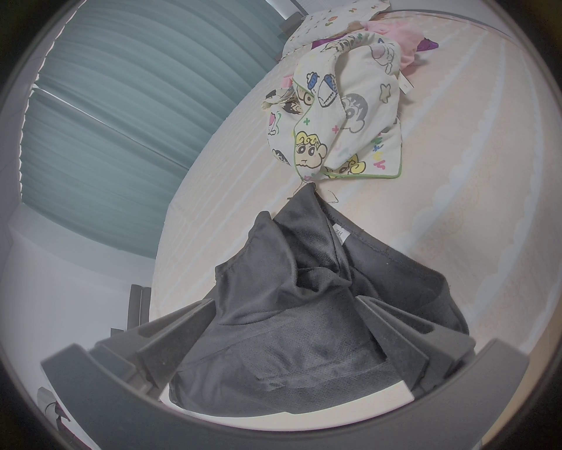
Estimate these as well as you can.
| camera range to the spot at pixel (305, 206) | 16.8 cm |
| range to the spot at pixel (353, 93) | 10.4 cm |
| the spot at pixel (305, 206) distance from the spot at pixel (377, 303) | 11.9 cm |
